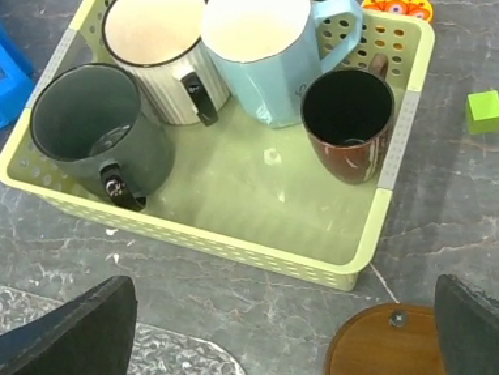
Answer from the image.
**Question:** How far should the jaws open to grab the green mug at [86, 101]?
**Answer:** 117 millimetres.

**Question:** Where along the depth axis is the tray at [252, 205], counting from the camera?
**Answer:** 476 millimetres.

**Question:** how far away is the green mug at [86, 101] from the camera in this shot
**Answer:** 465 millimetres.

